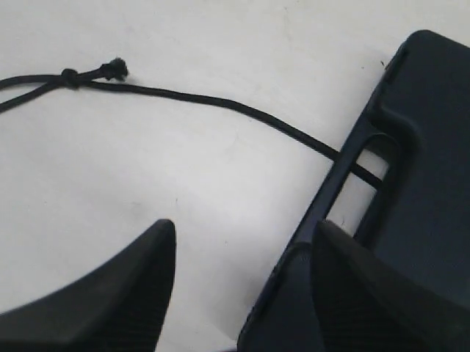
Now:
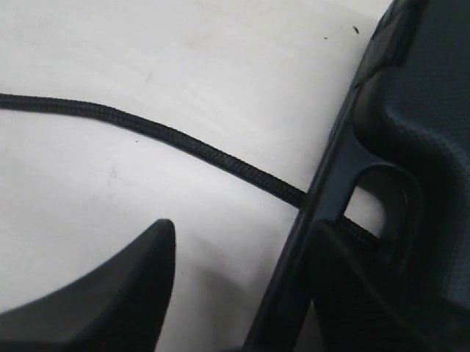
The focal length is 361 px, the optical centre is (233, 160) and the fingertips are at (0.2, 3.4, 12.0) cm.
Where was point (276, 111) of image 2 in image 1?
[327, 107]
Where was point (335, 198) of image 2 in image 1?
[351, 154]
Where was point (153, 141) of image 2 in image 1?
[259, 121]
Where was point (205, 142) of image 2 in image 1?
[286, 123]
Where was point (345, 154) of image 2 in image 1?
[360, 130]
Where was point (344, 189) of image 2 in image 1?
[357, 148]
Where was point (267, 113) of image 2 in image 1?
[322, 108]
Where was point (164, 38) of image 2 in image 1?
[267, 63]
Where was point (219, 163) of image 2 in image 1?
[293, 135]
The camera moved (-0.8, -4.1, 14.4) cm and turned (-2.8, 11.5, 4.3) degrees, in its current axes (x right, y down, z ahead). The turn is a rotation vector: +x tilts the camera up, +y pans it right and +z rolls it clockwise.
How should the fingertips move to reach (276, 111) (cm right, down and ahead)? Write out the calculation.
In image 1: (327, 107)
Lens distortion: small
Without the rotation = (327, 107) rotated by (2.8, -11.5, -4.3) degrees = (248, 87)
Parallax in x = 248 − 276 = -28 px
Pixels from centre = 248 − 233 = 15 px
Depth = (focal length × move right − pixels from centre × move ahead) ÷ parallax = (361 × (-0.8) − 15 × 14.4) ÷ (-28) = (-288.8 − 216) ÷ (-28) = -504.8 ÷ (-28) = 18.0 cm
Right of the camera = (x − centre x) × depth ÷ focal length = (276 − 233) × 18.0 ÷ 361 = 2.1 cm
Down from the camera = (y − centre y) × depth ÷ focal length = (111 − 160) × 18.0 ÷ 361 = -2.4 cm
Offset = (right, down, depth) − fingertips = (2.1, -2.4, 18.0) − (0.2, 3.4, 12.0) = (1.9, -5.8, 6.0) cm
Between the fingers? no
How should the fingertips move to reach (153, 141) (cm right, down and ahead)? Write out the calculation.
In image 1: (259, 121)
Lens distortion: small
Without the rotation = (259, 121) rotated by (2.8, -11.5, -4.3) degrees = (182, 104)
Parallax in y = 104 − 141 = -37 px
Pixels from centre = 104 − 160 = -56 px
Depth = (focal length × move down − pixels from centre × move ahead) ÷ parallax = (361 × (-4.1) − (-56) × 14.4) ÷ (-37) = (-1480.1 − (-806.4)) ÷ (-37) = -673.7 ÷ (-37) = 18.2 cm
Right of the camera = (x − centre x) × depth ÷ focal length = (153 − 233) × 18.2 ÷ 361 = -4.0 cm
Down from the camera = (y − centre y) × depth ÷ focal length = (141 − 160) × 18.2 ÷ 361 = -1.0 cm
Offset = (right, down, depth) − fingertips = (-4.0, -1.0, 18.2) − (0.2, 3.4, 12.0) = (-4.2, -4.4, 6.2) cm
Between the fingers? no
